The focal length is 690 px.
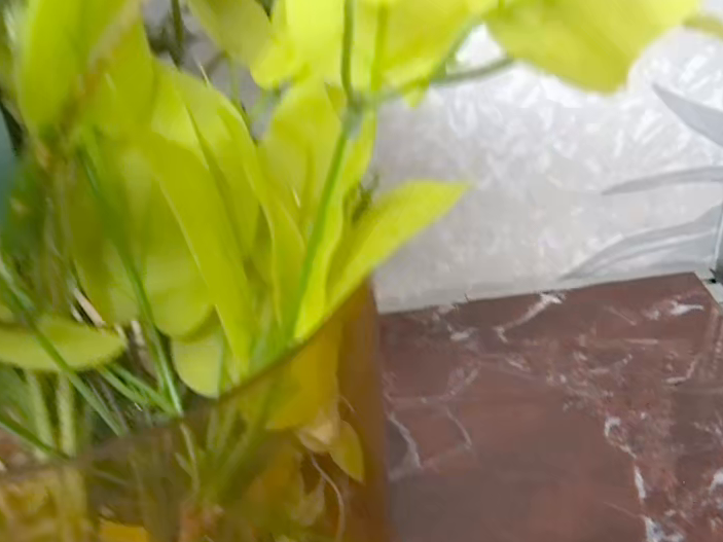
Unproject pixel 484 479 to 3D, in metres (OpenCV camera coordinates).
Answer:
(0.064, 0.100, 0.338)

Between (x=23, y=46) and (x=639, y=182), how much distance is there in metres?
0.399

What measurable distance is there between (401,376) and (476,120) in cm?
16.5

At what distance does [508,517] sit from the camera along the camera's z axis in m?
0.315

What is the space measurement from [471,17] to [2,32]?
4.70 inches

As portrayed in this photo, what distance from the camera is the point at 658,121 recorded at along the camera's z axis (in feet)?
1.516

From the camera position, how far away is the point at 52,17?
0.629 ft

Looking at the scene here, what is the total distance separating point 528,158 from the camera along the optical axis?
47.3 centimetres

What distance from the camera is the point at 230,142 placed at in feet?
0.709

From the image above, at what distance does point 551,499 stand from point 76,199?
0.762 ft

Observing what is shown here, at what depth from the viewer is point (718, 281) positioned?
0.498 metres

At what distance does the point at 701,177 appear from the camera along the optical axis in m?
0.477

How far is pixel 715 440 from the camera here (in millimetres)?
335

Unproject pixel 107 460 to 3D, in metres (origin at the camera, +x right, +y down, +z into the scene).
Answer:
(-0.052, 0.038, 0.155)

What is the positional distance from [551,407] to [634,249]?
0.600 feet

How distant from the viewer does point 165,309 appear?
9.13 inches

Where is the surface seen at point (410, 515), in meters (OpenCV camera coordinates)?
(0.025, 0.112, 0.326)
